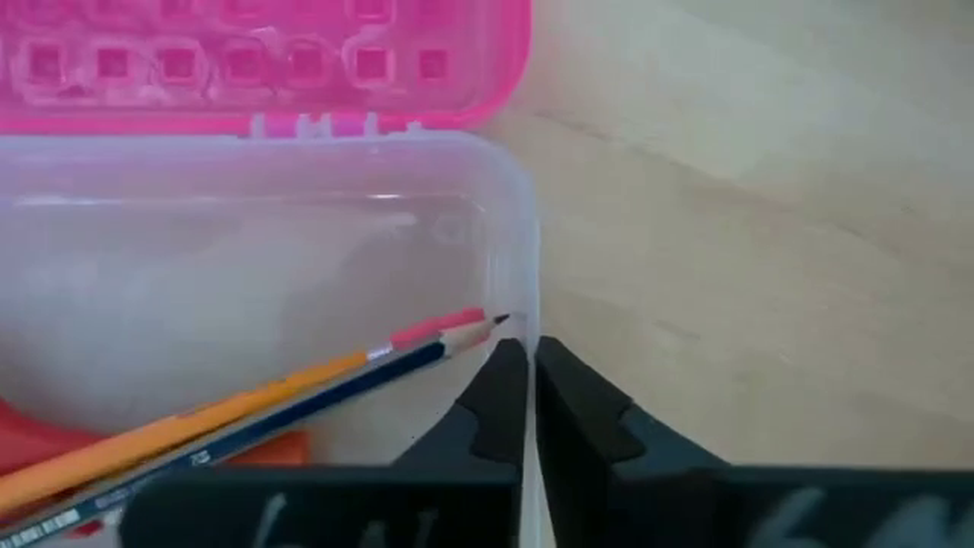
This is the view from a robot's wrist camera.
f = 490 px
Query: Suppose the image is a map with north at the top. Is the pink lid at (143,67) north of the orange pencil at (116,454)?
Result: Yes
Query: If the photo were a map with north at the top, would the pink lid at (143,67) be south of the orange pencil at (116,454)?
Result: No
